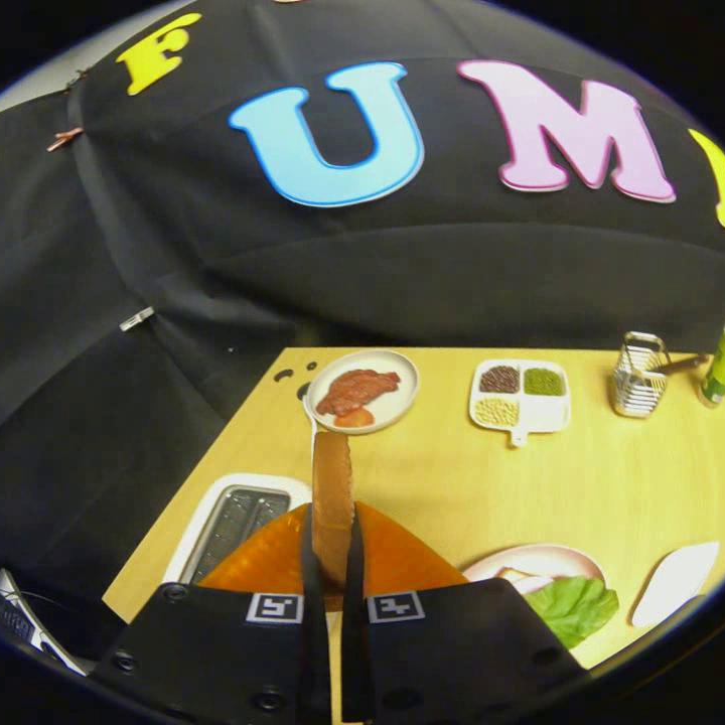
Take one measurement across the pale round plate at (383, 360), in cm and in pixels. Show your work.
Real span ~ 21.1 cm
Edges: (306, 409), (418, 375)
Span in the image = sqrt((418 - 306)**2 + (409 - 375)**2) = 117 px
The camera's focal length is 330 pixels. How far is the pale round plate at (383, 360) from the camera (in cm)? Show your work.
Depth = focal length * real span / span in the image = 330 * 21.1 / 117 = 59.5 cm
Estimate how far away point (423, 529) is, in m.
0.354
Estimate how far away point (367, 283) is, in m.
0.628
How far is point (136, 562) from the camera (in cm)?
39.3
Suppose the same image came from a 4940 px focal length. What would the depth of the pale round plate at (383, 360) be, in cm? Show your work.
Depth = focal length * real span / span in the image = 4940 * 21.1 / 117 = 890.9 cm
